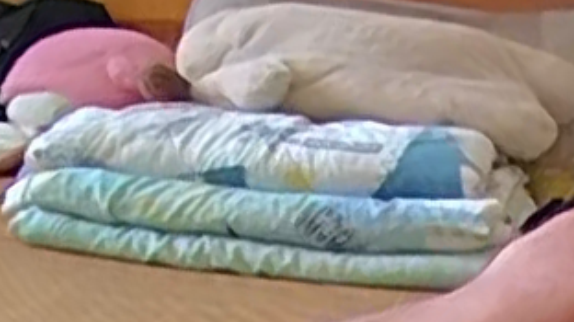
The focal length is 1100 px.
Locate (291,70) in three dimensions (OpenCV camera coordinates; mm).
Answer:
(5, -100, 1224)

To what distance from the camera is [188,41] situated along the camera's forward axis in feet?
4.545

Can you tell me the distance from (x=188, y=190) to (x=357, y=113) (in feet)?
0.744

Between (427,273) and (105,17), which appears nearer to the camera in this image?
(427,273)

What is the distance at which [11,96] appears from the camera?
1.511 metres

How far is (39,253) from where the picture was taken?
3.466 feet

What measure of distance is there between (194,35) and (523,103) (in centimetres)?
43.5

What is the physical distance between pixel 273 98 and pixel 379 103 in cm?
11.7

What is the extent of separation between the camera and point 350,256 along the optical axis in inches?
39.81

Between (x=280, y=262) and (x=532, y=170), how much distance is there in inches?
15.26

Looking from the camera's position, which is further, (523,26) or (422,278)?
(523,26)

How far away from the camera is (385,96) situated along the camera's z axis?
1.207 meters

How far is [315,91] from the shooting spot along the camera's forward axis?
1.203 metres

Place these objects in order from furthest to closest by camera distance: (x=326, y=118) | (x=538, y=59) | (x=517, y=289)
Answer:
1. (x=538, y=59)
2. (x=326, y=118)
3. (x=517, y=289)

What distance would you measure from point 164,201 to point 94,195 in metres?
0.074

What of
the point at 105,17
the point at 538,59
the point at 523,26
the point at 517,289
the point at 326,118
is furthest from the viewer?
the point at 105,17

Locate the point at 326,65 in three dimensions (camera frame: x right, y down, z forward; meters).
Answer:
(0.044, -0.107, 1.229)

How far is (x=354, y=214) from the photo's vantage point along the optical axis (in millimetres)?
1023

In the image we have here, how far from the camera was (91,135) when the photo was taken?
1.122 meters

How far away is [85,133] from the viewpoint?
44.30 inches

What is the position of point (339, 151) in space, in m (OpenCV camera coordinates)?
(0.050, -0.009, 1.064)

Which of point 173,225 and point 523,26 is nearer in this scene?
point 173,225

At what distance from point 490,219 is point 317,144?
0.192m
